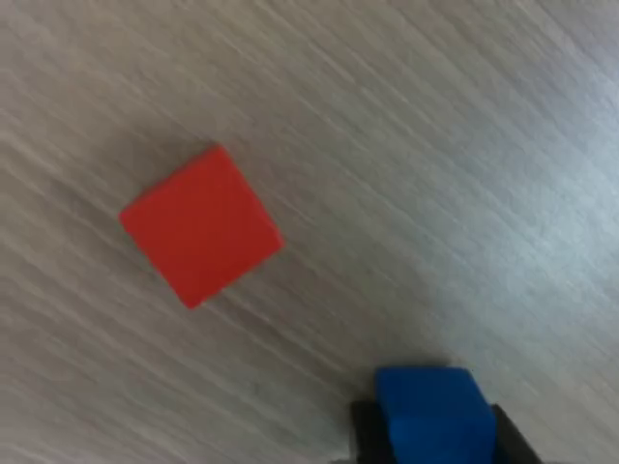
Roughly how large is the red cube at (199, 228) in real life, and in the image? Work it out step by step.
True size ≈ 2.5 cm
Endpoints: (152, 261), (253, 192)
Size in pixels = √((253 − 152)² + (261 − 192)²) = 122 px
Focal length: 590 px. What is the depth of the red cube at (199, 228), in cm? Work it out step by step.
Depth = focal length × true size ÷ size in pixels = 590 × 2.5 ÷ 122 = 12.1 cm
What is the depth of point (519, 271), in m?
0.163
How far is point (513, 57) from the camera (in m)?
0.149
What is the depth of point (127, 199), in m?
0.143
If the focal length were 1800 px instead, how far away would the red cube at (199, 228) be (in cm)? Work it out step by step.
Depth = focal length × true size ÷ size in pixels = 1800 × 2.5 ÷ 122 = 36.9 cm
